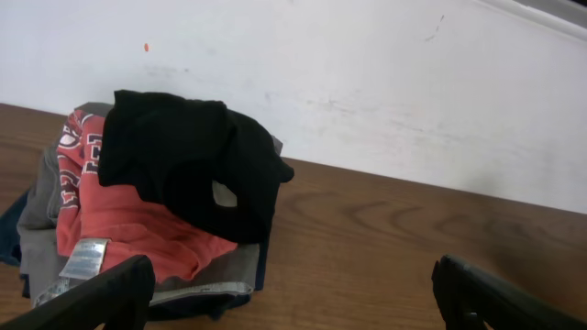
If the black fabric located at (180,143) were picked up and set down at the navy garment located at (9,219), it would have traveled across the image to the left.
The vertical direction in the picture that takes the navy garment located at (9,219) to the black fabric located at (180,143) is up.
